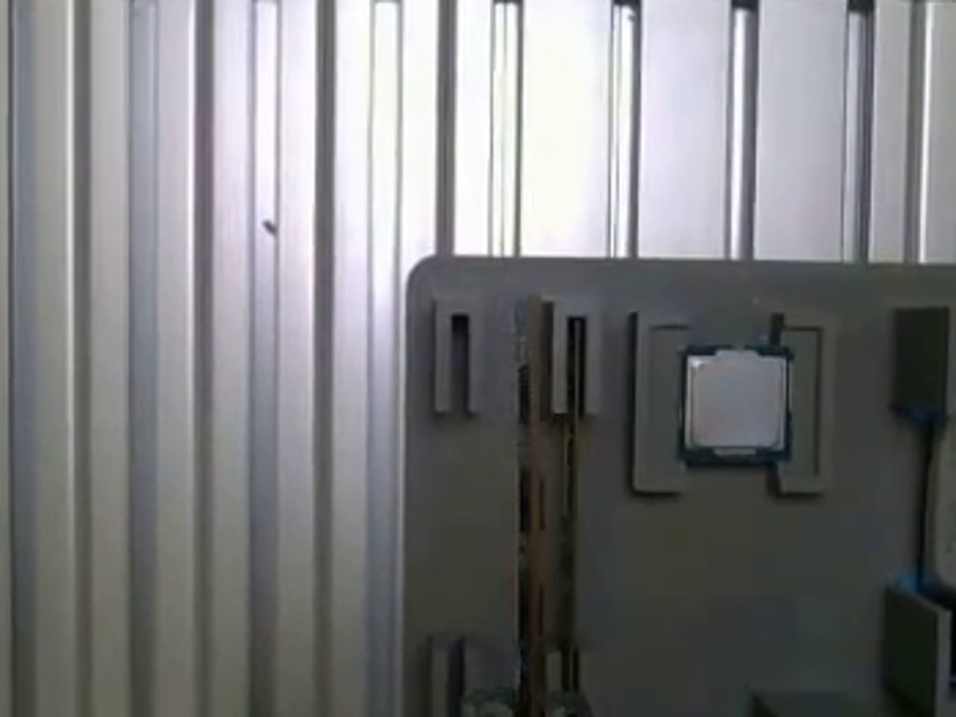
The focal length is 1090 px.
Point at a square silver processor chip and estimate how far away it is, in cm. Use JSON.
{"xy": [735, 400], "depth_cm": 34.2}
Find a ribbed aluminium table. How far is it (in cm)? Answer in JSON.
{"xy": [119, 406], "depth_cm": 35.6}
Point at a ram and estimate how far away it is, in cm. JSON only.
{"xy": [535, 515], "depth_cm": 35.2}
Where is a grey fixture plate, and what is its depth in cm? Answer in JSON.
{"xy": [667, 625], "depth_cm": 35.7}
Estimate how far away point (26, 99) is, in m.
0.35
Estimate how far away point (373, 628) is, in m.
0.36
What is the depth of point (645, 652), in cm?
35.7
